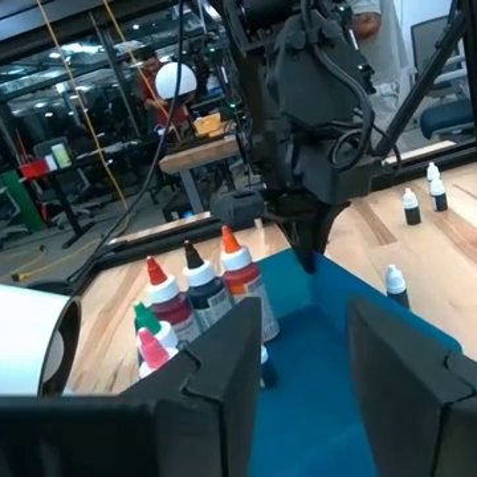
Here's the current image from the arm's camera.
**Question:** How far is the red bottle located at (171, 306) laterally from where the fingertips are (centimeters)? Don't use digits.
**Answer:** Left nine centimetres

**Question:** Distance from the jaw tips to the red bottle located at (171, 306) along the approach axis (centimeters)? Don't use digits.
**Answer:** Twenty-three centimetres

